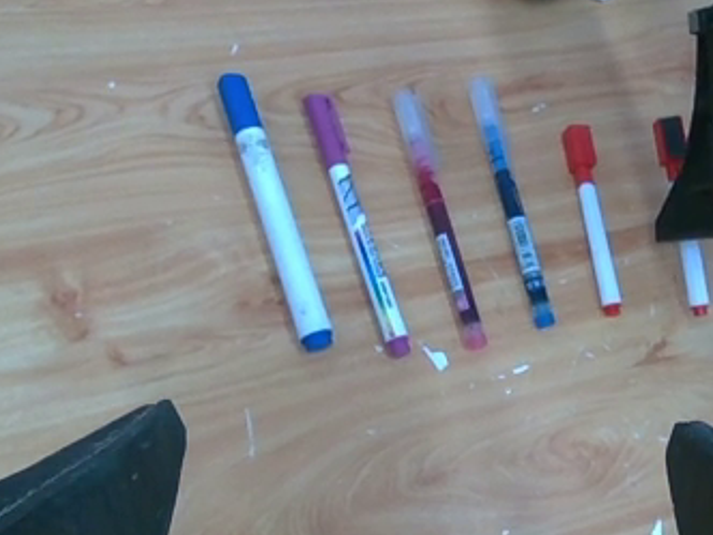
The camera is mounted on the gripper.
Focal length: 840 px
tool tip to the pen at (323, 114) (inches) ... 12
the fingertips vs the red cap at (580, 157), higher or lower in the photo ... lower
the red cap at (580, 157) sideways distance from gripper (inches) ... 3 to the right
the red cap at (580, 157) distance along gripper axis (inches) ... 11
